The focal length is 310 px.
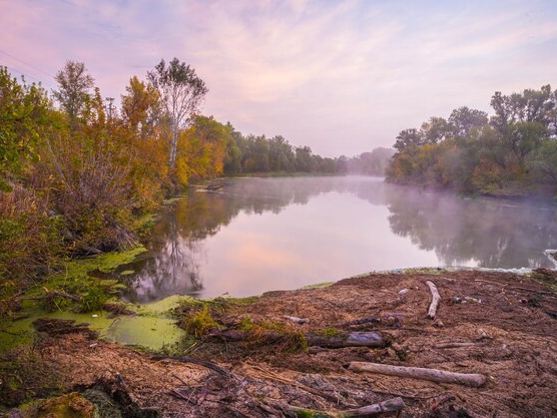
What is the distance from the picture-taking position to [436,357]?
477 centimetres

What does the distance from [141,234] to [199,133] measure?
4049cm

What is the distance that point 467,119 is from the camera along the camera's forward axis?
6406 centimetres

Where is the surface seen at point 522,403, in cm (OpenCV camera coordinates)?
(291, 232, 383)

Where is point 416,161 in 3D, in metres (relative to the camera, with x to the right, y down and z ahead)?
(25.69, -8.78, 59.40)

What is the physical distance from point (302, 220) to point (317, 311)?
12.5 meters

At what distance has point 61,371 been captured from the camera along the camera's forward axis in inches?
150

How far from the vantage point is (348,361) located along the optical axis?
15.1 feet

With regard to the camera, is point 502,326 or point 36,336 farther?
point 502,326

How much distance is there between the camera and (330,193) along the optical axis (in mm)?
38752

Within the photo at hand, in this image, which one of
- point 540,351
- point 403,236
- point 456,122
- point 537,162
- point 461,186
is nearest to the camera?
point 540,351

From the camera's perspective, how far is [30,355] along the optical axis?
4084 millimetres

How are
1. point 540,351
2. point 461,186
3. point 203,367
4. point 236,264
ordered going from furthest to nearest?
point 461,186 > point 236,264 > point 540,351 > point 203,367

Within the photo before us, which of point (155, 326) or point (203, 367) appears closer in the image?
point (203, 367)

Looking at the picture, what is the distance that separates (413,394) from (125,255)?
9.10 m

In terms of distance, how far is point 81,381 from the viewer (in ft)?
12.0

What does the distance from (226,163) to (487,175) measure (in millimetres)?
45692

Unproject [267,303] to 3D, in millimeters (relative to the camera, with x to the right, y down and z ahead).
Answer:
(-244, 2121, 7070)

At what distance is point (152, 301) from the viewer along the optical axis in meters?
7.30

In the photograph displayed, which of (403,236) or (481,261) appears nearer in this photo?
(481,261)

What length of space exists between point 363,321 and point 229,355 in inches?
102

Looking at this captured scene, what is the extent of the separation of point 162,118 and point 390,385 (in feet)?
114

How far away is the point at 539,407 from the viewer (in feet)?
12.5
